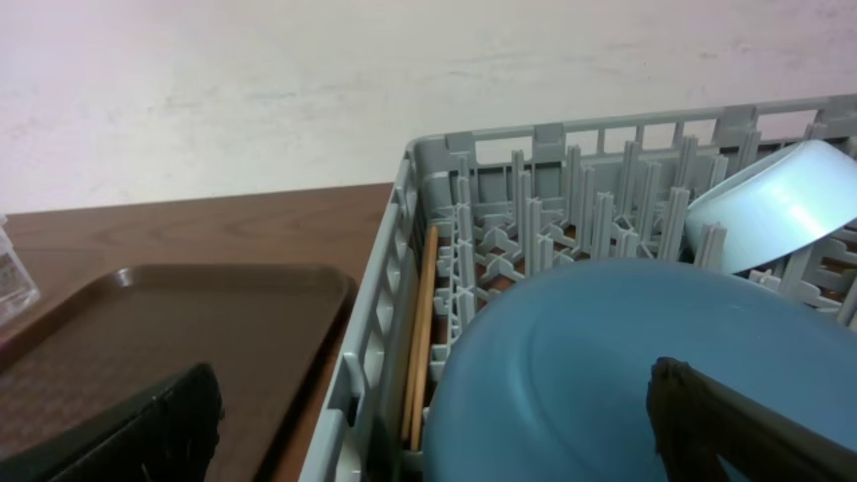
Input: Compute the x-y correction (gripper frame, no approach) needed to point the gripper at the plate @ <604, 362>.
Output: 6.7 centimetres to the right and 3.7 centimetres down
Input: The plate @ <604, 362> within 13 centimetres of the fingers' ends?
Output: Yes
